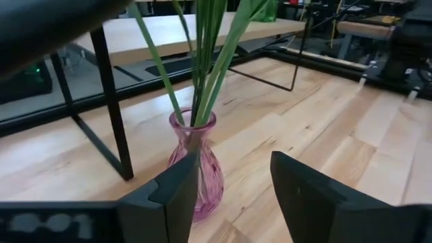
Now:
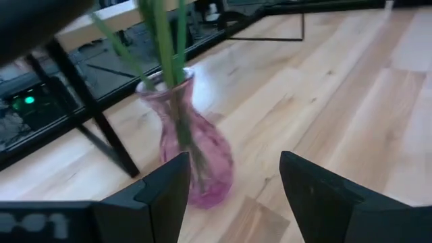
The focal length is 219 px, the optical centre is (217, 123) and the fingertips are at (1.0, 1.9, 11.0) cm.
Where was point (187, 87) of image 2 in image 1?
[207, 130]
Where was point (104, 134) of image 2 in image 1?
[113, 131]
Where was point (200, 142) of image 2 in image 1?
[204, 167]
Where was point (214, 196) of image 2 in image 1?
[201, 214]
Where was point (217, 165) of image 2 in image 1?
[211, 187]
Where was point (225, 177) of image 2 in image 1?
[215, 201]
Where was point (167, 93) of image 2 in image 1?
[192, 129]
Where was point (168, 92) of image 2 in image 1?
[194, 129]
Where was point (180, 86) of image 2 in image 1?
[204, 128]
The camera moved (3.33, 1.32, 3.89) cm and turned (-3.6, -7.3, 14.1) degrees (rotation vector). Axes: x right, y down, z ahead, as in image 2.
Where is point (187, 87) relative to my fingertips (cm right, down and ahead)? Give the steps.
Match in image 1: (207, 130)
Lens distortion: small
Without the rotation = (207, 130) rotated by (3.6, 7.3, -14.1) degrees = (235, 115)
Disparity in x = 235 - 187 = 48 px
Pixels from centre = 235 - 217 = 18 px
Depth = (focal length * move right - pixels from centre * move ahead) / disparity = (219 * 3.33 - 18 * 3.89) / 48 = (729.27 - 70.02) / 48 = 659.25 / 48 = 13.7 cm
Right of the camera = (x - centre x) * depth / focal length = (187 - 217) * 13.7 / 219 = -1.9 cm
Down from the camera = (y - centre y) * depth / focal length = (87 - 123) * 13.7 / 219 = -2.3 cm
From the fingertips = (right, down, depth) - fingertips = (-1.9, -2.3, 13.7) - (1.0, 1.9, 11.0) = (-2.9, -4.2, 2.7) cm
Between the fingers? no
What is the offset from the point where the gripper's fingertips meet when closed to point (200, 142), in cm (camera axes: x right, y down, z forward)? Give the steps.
Match in image 1: (204, 167)
Lens distortion: small
Without the rotation = (204, 167) rotated by (3.6, 7.3, -14.1) degrees = (241, 152)
Disparity in x = 241 - 200 = 41 px
Pixels from centre = 241 - 217 = 24 px
Depth = (focal length * move right - pixels from centre * move ahead) / disparity = (219 * 3.33 - 24 * 3.89) / 41 = (729.27 - 93.36) / 41 = 635.91 / 41 = 15.5 cm
Right of the camera = (x - centre x) * depth / focal length = (200 - 217) * 15.5 / 219 = -1.2 cm
Down from the camera = (y - centre y) * depth / focal length = (142 - 123) * 15.5 / 219 = 1.3 cm
From the fingertips = (right, down, depth) - fingertips = (-1.2, 1.3, 15.5) - (1.0, 1.9, 11.0) = (-2.2, -0.6, 4.5) cm
Between the fingers? no
